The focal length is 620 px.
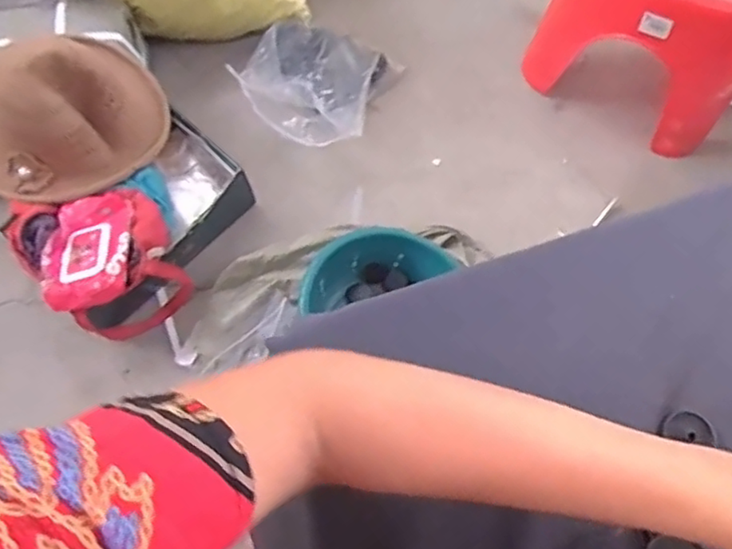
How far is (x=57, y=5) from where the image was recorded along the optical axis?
0.993m

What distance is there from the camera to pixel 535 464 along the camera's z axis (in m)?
0.291

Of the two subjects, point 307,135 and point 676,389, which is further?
point 307,135

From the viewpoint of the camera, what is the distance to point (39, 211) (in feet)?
2.756

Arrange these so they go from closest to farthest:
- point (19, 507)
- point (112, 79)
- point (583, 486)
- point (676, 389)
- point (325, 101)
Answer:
point (19, 507) < point (583, 486) < point (676, 389) < point (112, 79) < point (325, 101)

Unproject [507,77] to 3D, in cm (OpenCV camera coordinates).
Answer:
(23.9, -33.2, 104.7)

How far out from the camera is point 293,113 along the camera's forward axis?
1.005 meters

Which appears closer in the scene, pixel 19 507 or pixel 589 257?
pixel 19 507

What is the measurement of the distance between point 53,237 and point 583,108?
33.05 inches

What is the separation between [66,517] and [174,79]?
1.039m

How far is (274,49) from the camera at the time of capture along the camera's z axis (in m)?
1.023

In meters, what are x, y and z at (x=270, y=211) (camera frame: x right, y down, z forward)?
(-0.156, -0.104, 1.023)

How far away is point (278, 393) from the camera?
0.304m

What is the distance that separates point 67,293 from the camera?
78.3 centimetres

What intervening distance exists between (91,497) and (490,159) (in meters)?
0.912

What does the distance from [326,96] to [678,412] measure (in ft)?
2.523

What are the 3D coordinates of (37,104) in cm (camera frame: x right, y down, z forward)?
(-41.4, -21.4, 79.5)

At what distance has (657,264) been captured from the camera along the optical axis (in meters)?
0.430

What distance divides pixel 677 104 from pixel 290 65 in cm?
62.1

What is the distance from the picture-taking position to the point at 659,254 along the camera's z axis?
1.419 feet

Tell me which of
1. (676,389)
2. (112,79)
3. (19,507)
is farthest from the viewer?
(112,79)

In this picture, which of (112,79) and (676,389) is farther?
(112,79)

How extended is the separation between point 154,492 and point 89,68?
735 mm
